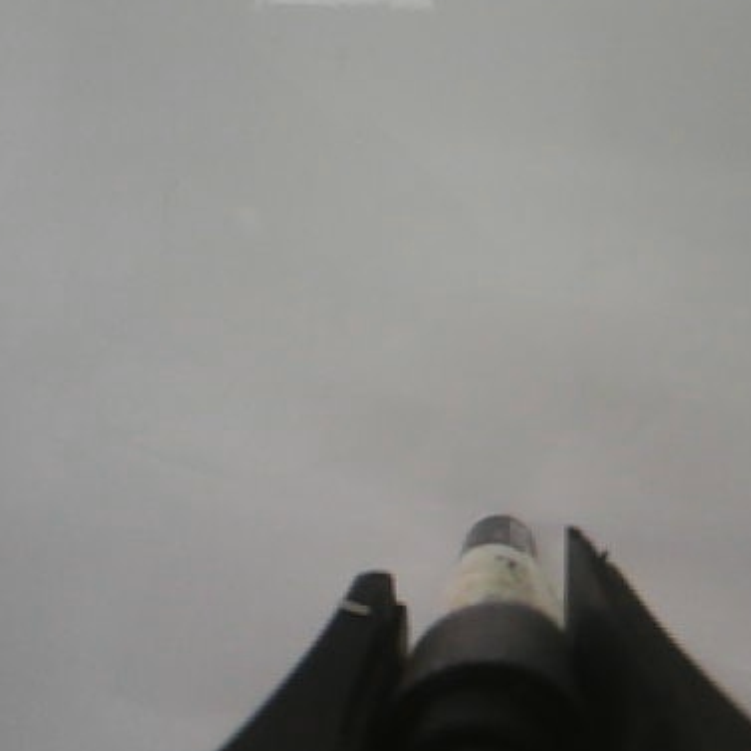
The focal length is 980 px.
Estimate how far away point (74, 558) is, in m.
0.28
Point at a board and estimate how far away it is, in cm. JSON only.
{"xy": [479, 279], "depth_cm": 22.3}
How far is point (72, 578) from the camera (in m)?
0.28
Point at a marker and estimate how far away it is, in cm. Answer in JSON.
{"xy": [495, 668], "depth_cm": 8.7}
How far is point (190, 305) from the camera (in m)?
0.24
